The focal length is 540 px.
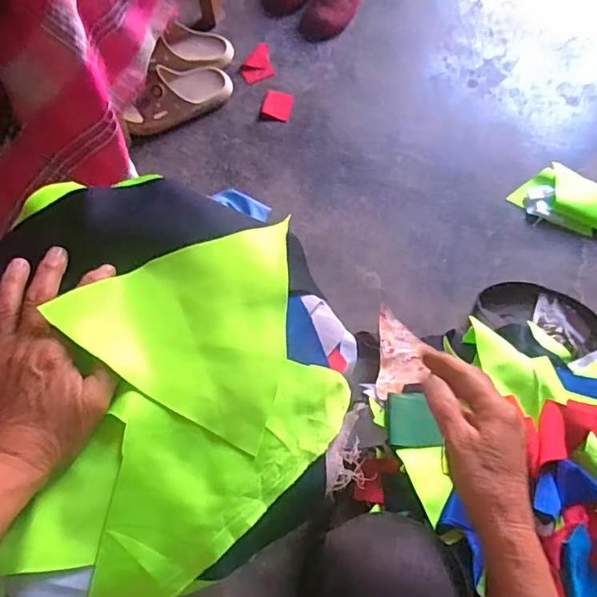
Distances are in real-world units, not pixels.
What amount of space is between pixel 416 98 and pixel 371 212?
0.878 feet

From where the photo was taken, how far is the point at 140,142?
3.161 ft

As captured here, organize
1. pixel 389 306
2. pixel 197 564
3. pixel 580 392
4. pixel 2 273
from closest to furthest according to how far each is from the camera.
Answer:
pixel 197 564 → pixel 2 273 → pixel 580 392 → pixel 389 306

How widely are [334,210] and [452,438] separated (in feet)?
2.023

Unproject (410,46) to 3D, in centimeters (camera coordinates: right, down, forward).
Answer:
(22.4, -50.6, 108.0)

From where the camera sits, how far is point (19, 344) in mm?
366

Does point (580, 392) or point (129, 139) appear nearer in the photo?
point (580, 392)

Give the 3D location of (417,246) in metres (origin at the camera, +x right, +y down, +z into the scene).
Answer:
(0.204, -0.089, 0.927)

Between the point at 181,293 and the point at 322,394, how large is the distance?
5.15 inches

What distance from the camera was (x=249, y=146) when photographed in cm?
97.9

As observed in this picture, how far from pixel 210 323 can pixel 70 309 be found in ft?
0.319

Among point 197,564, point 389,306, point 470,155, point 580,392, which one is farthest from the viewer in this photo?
point 470,155

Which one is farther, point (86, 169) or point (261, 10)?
point (261, 10)

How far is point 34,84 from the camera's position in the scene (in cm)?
56.3

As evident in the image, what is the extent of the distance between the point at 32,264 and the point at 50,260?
0.018 meters

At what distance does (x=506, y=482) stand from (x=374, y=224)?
0.629m

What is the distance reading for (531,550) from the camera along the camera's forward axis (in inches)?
13.95

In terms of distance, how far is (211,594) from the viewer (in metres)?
0.719

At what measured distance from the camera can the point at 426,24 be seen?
3.602 ft

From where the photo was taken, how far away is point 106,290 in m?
0.393

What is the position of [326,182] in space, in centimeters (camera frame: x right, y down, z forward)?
(5.1, -20.8, 97.0)

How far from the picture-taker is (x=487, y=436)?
0.377 meters

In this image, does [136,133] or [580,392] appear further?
[136,133]
